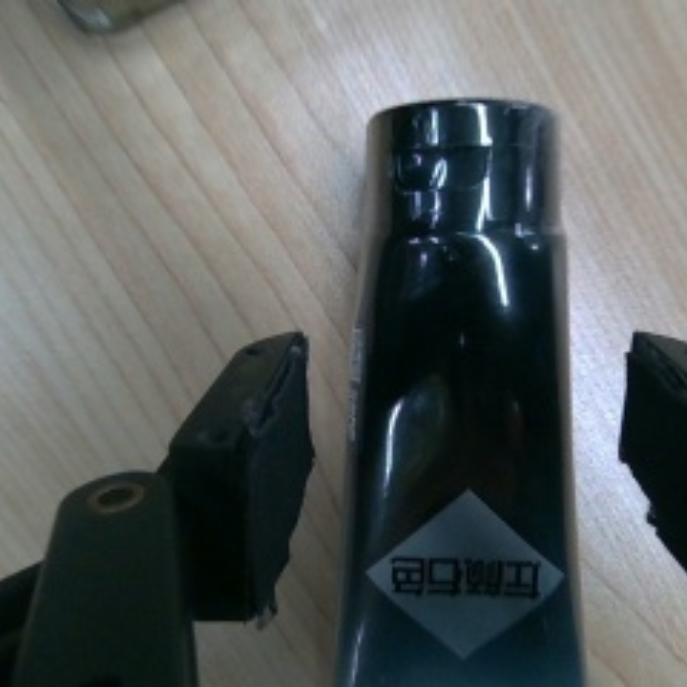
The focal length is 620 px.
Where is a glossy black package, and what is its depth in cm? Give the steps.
Pixel: (459, 605)
Edges: (353, 393), (568, 393)
Size in pixels = 568 - 353 = 215 px
Physical size ~ 4.1 cm
Depth = focal length * physical size / size in pixels = 620 * 4.1 / 215 = 11.8 cm
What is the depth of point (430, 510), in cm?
11.9
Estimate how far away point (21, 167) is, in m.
0.137
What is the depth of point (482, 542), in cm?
12.0
